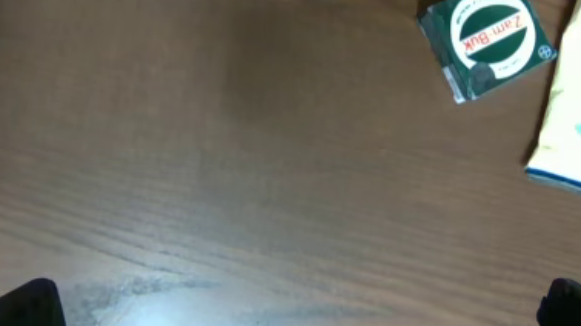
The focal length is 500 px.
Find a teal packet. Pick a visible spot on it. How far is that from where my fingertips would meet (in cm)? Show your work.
Where the fingertips would meet: pixel (292, 308), depth ≈ 9.5 cm
Teal packet: pixel (483, 29), depth ≈ 30.5 cm
Ahead = object depth − fingertip depth = 30.5 − 9.5 = 21.0 cm
Right of the fingertips ≈ 11.5 cm
Down from the fingertips ≈ -9.6 cm
Distance = √(ahead² + right² + down²) = √(21.0² + 11.5² + (-9.6)²) = 25.8 cm
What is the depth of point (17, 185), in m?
0.289
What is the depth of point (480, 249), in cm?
32.3
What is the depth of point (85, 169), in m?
0.294
